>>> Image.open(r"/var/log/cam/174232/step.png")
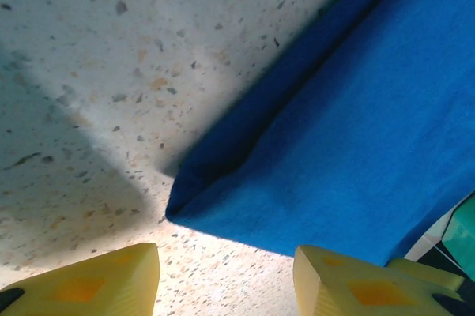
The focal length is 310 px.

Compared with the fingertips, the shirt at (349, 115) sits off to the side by 4 cm right.
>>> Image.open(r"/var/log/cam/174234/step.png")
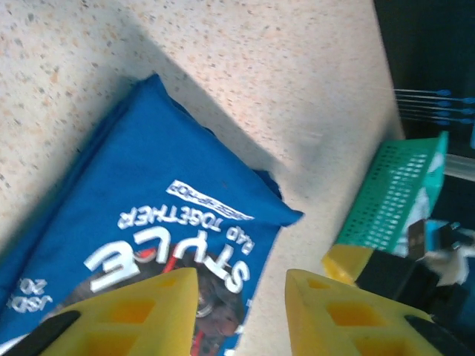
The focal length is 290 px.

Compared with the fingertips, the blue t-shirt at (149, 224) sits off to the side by 6 cm left.
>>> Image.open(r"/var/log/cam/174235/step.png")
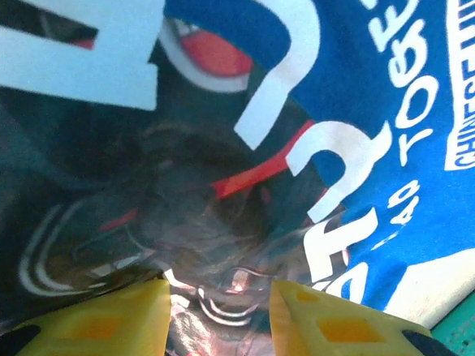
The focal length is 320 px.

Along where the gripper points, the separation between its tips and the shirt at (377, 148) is 3 cm.
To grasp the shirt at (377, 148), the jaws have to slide right.
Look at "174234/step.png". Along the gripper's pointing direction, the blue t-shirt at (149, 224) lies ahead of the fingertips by 10 cm.
